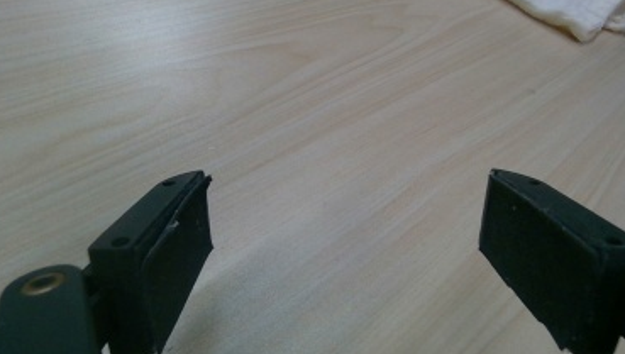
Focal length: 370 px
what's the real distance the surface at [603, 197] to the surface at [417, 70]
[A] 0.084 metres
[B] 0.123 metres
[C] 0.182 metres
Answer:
B
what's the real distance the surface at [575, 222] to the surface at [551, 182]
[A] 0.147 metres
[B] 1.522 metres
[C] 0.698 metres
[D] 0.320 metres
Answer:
A
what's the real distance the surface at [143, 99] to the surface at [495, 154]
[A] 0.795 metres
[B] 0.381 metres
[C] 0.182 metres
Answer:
C
